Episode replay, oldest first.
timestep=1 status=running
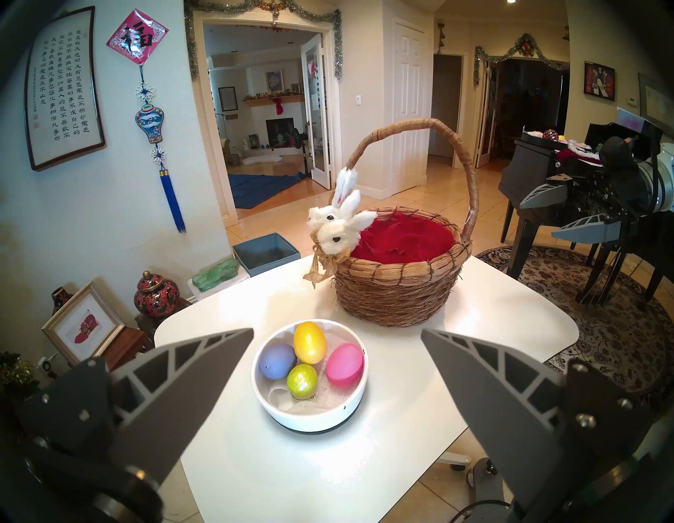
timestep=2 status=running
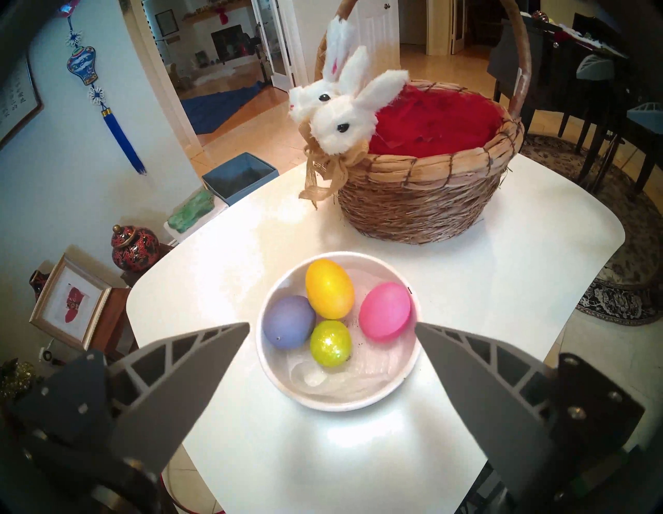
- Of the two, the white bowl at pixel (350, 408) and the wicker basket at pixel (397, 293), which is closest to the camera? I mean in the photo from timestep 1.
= white bowl
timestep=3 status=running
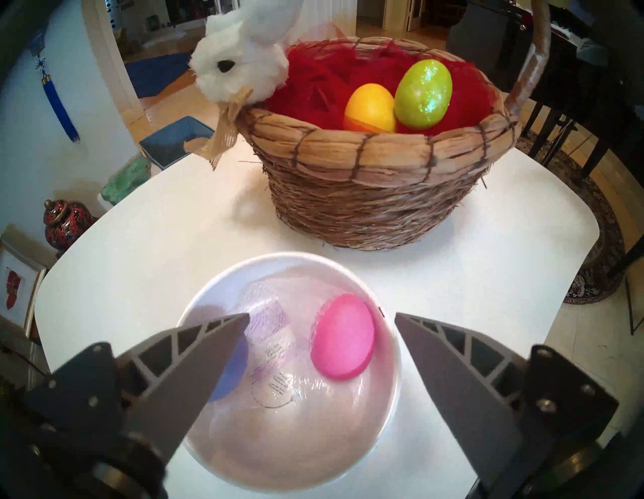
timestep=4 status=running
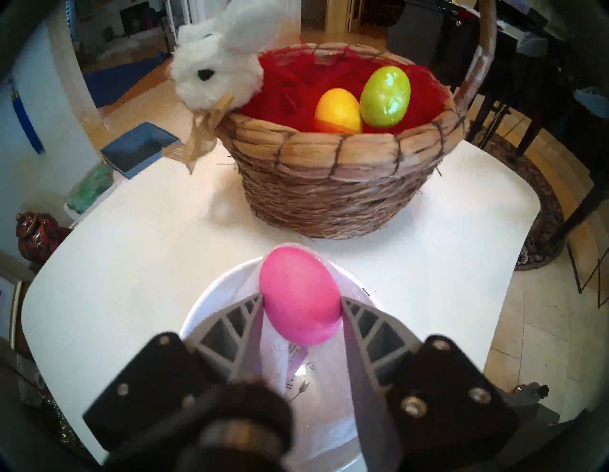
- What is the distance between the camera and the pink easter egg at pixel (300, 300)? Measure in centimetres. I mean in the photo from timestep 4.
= 11
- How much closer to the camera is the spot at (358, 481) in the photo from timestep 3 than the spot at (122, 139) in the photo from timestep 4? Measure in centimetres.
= 101
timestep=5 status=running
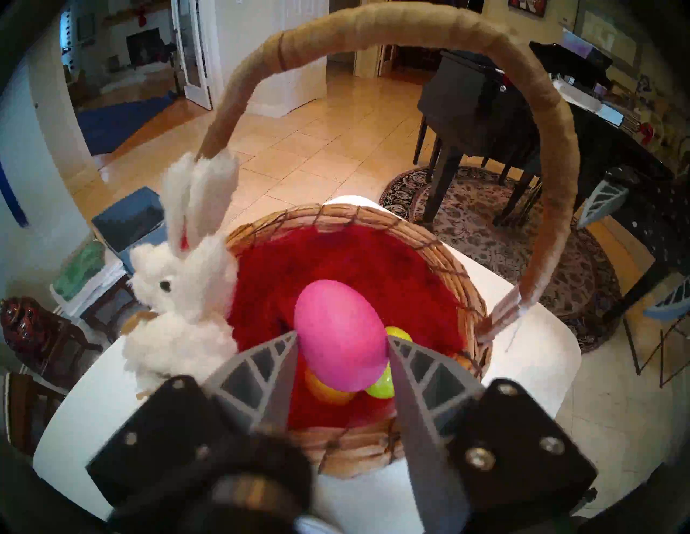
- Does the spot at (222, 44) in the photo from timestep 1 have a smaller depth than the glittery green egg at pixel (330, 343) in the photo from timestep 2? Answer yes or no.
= no
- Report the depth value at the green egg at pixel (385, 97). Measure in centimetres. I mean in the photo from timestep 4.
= 15
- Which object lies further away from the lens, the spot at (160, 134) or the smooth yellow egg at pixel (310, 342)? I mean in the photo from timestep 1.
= spot at (160, 134)
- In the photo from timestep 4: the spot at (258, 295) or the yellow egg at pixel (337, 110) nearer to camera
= spot at (258, 295)
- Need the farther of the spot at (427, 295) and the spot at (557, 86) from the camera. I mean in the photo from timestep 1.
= spot at (557, 86)
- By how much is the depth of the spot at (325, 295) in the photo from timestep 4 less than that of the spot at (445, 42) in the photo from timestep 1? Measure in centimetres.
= 340
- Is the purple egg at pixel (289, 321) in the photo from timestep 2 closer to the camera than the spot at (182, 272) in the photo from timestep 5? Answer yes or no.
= no
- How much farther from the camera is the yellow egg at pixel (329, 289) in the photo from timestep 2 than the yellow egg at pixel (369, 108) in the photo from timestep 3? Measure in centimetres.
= 5
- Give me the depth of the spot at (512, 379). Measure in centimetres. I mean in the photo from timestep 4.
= 78
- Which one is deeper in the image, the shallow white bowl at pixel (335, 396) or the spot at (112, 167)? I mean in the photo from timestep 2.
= spot at (112, 167)
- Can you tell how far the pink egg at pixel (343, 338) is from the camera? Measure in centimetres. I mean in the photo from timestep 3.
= 14
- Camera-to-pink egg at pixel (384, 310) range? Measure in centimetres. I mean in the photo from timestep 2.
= 20
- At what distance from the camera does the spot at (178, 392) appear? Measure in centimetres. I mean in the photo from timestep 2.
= 7
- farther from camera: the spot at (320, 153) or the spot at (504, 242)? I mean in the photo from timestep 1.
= spot at (320, 153)
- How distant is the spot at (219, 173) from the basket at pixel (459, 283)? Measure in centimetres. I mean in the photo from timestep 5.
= 19
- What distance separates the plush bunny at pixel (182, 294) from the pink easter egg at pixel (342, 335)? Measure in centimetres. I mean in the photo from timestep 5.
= 8
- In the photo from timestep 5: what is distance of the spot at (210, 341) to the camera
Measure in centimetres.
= 13
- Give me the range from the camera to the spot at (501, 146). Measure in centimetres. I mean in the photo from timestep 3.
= 14
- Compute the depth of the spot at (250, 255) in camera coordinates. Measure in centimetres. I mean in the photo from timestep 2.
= 34
